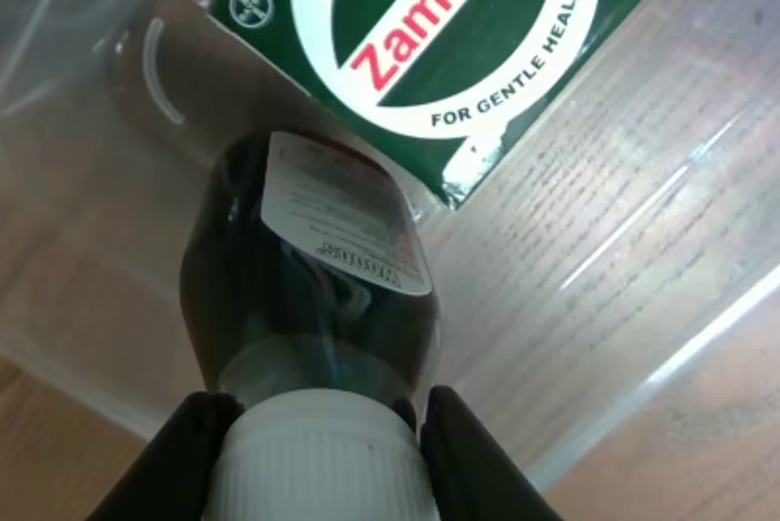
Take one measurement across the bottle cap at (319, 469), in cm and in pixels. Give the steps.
Physical span ≈ 2.6 cm
Edge pixels: (215, 469), (424, 469)
Apparent span = 424 - 215 = 209 px
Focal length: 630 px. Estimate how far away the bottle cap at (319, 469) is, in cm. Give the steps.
Distance from the camera = focal length × physical span / apparent span = 630 × 2.6 / 209 = 7.8 cm
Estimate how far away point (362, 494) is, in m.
0.071
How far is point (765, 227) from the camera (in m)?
0.202
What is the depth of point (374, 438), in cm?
7.8
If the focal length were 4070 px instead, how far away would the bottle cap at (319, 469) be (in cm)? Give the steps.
Distance from the camera = focal length × physical span / apparent span = 4070 × 2.6 / 209 = 50.6 cm
